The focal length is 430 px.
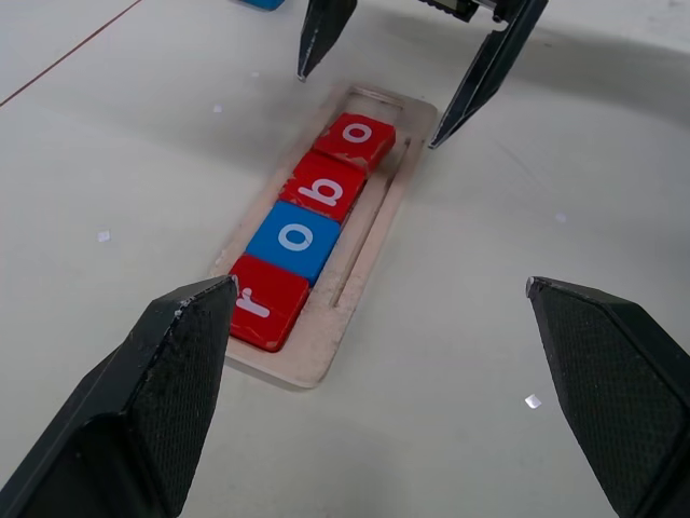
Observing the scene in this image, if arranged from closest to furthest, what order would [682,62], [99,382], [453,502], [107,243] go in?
[99,382], [453,502], [107,243], [682,62]

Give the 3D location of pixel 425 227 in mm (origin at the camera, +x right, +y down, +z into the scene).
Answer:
(34, -15, 183)

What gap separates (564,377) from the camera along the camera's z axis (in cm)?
8.4

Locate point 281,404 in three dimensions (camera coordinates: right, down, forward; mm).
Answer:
(-21, 47, 140)

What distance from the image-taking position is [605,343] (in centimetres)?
7.3

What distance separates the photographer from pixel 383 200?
0.635ft

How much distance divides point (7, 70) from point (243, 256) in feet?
0.597

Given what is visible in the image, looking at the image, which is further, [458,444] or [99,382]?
[458,444]

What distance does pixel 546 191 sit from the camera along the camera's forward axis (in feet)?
0.656

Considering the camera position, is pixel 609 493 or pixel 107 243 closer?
pixel 609 493

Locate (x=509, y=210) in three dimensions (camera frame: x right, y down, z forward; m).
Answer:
(0.074, -0.023, 0.191)

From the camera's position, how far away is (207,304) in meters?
0.082

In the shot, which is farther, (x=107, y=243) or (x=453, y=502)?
(x=107, y=243)

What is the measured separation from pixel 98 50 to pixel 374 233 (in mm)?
196

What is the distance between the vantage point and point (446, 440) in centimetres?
13.9

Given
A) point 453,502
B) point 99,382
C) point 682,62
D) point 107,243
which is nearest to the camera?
point 99,382

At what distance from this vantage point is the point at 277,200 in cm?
18.3

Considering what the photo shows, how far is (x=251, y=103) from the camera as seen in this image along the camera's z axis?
8.85 inches

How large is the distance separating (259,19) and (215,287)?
0.239 meters

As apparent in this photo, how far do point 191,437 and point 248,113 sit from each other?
0.183 m

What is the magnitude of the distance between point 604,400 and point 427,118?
0.182 meters

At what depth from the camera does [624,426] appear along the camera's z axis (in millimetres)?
67

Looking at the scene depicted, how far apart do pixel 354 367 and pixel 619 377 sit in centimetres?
9.2
